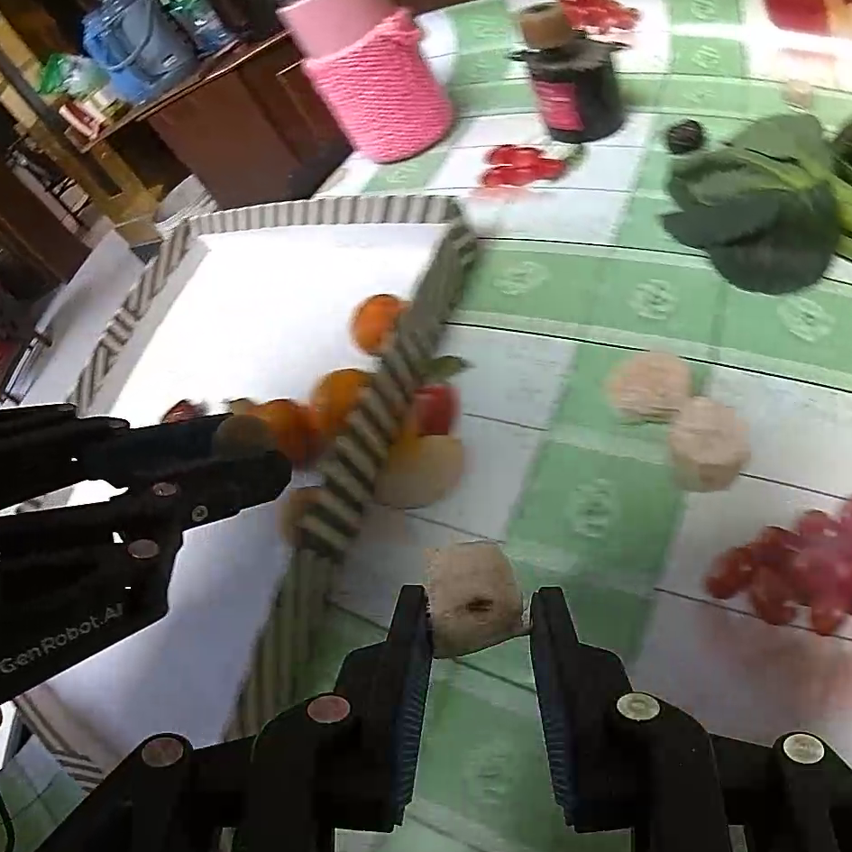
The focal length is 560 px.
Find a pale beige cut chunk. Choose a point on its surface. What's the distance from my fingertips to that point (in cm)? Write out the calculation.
Where the fingertips would meet: pixel (482, 613), depth ~ 12.9 cm
Pale beige cut chunk: pixel (469, 600), depth ~ 10.9 cm
Forward = object depth - fingertip depth = 10.9 - 12.9 = -2.0 cm
Right of the fingertips ~ -0.3 cm
Down from the fingertips ~ -0.8 cm
Total distance = sqrt(forward**2 + right**2 + down**2) = sqrt((-2.0)**2 + (-0.3)**2 + (-0.8)**2) = 2.2 cm
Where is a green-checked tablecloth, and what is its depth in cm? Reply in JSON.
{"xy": [642, 290], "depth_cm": 23.5}
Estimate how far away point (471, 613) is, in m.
0.110
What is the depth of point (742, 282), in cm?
21.8
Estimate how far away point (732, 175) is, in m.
0.223
